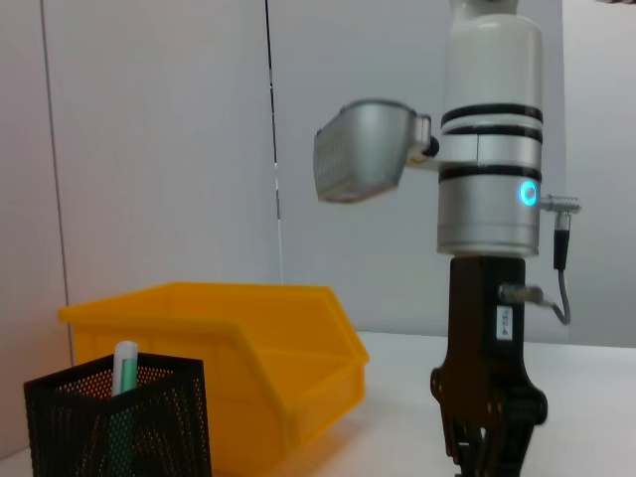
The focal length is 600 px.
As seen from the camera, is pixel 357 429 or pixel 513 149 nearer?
pixel 513 149

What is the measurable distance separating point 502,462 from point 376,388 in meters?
0.301

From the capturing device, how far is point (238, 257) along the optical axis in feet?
2.657

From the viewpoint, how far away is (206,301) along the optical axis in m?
0.580

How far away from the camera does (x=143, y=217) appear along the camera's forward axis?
647 mm

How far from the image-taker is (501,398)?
31.7 cm

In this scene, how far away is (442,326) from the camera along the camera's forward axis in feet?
2.673

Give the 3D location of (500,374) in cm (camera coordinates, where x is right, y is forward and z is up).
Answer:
(10.1, 32.4, -7.1)

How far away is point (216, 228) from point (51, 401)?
456 mm

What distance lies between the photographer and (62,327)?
55.1cm

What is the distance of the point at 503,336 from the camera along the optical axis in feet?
1.068

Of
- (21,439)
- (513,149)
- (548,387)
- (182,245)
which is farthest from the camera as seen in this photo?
(182,245)

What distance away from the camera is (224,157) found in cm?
78.2

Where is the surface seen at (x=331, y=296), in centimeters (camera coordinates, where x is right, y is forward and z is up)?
(1.8, 52.2, -4.9)

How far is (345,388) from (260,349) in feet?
0.349

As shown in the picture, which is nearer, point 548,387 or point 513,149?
point 513,149

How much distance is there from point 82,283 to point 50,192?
91 mm

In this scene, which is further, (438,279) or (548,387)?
(438,279)

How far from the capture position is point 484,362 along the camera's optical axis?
327mm

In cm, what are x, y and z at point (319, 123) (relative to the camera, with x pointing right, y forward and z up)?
(1.2, 86.4, 16.7)

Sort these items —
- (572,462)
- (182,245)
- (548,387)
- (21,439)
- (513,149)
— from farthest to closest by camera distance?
1. (182,245)
2. (548,387)
3. (21,439)
4. (572,462)
5. (513,149)

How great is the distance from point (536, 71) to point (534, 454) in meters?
0.287

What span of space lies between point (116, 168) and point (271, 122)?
326mm
